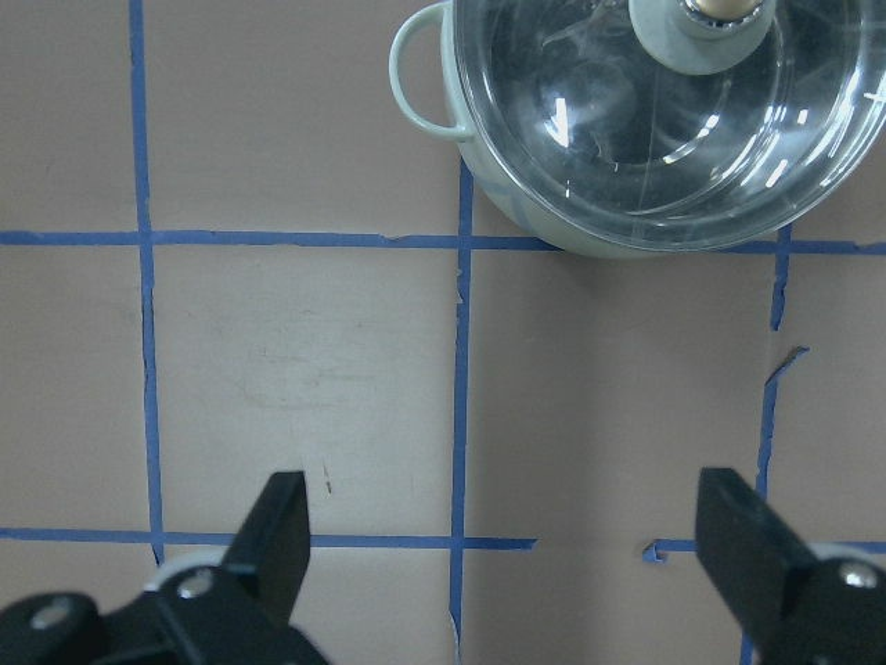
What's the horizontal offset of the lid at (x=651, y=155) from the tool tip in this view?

right by 109 mm

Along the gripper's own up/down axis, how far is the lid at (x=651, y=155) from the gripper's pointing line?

up by 95 mm

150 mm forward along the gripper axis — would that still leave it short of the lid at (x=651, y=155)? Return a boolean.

true

